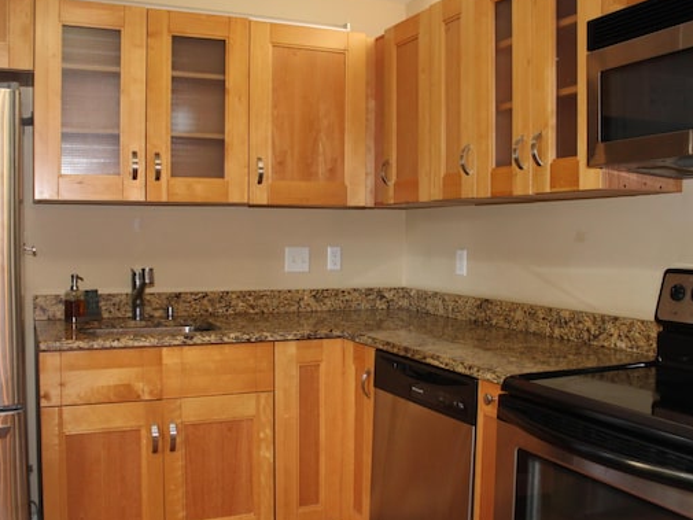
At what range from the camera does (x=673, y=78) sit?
1.63 metres

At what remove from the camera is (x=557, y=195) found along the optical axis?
2.21 meters

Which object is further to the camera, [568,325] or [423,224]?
[423,224]

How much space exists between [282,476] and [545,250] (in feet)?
4.16

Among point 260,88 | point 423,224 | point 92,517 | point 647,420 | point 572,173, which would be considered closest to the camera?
point 647,420

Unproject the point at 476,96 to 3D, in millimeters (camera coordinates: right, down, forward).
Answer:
(426, -534, 2318)

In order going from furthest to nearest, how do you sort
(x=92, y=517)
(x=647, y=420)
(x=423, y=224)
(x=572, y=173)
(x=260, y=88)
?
(x=423, y=224) > (x=260, y=88) > (x=92, y=517) > (x=572, y=173) > (x=647, y=420)

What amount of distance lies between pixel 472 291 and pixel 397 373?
788mm

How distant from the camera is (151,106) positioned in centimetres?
261

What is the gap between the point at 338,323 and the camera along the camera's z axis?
2.79 meters

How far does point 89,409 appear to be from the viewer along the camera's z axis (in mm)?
2305

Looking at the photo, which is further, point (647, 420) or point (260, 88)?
point (260, 88)

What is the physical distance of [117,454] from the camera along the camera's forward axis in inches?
92.4

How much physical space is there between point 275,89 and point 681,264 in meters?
1.62

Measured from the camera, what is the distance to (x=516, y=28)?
7.04ft

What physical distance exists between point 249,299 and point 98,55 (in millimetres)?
1164

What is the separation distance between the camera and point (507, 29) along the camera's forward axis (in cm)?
223

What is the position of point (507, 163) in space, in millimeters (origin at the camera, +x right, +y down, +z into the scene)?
(503, -301, 2223)

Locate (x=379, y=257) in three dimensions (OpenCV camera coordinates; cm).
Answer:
(16, -1, 338)

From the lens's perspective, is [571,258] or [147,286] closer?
[571,258]

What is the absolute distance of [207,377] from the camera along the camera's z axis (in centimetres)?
245

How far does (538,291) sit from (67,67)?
1.89 m

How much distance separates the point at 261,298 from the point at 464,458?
1413 millimetres
